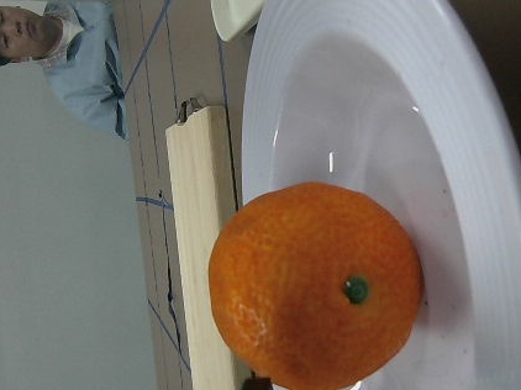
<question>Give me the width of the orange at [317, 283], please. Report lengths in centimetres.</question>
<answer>6.9 centimetres</answer>
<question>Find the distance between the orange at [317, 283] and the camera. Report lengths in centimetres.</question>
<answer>16.6 centimetres</answer>
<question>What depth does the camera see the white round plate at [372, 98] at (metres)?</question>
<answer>0.203 metres</answer>
